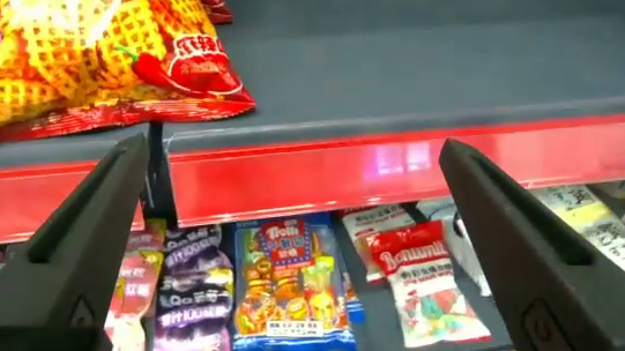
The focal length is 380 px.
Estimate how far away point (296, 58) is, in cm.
24.8
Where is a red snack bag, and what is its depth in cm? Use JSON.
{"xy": [439, 319], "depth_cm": 49.4}
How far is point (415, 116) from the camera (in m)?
0.201
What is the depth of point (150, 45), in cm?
17.9
